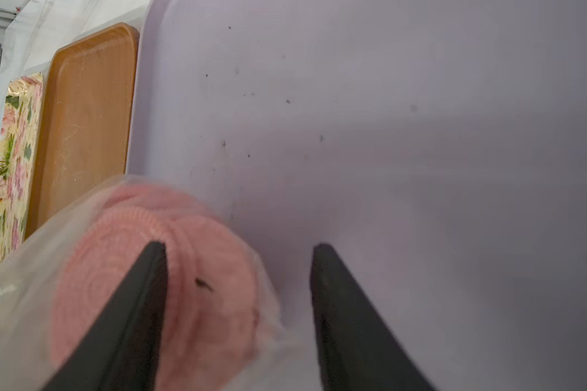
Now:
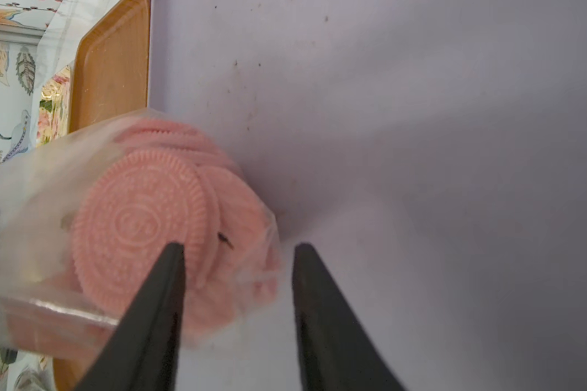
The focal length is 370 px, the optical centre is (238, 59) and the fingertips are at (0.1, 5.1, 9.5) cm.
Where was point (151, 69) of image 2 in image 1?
[134, 119]
